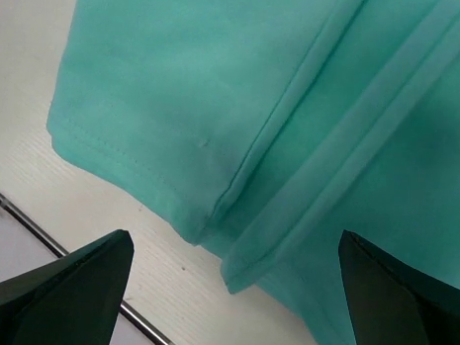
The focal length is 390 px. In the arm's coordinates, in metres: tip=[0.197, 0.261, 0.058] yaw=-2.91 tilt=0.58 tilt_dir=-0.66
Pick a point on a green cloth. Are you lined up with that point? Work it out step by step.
Green cloth: at (285, 100)
Going straight down, the gripper lands at: (269, 199)
Error right in the image: about 0.005 m
Error up in the image: about 0.046 m
Image right, in the arm's axes = (cos(yaw), sin(yaw)) = (cos(-2.91), sin(-2.91)) = (-0.973, -0.230)
Image up, in the arm's axes = (-sin(yaw), cos(yaw)) = (0.230, -0.973)
Move = error right * image right + error up * image up = 0.005 * (-0.973, -0.230) + 0.046 * (0.230, -0.973) = (0.006, -0.046) m
Target = tip + move = (0.197, 0.261) + (0.006, -0.046) = (0.203, 0.215) m
Length of the move = sqrt(0.006^2 + (-0.046)^2) = 0.046 m
Lined up (within 0.02 m)? 0.046 >= 0.02, so no
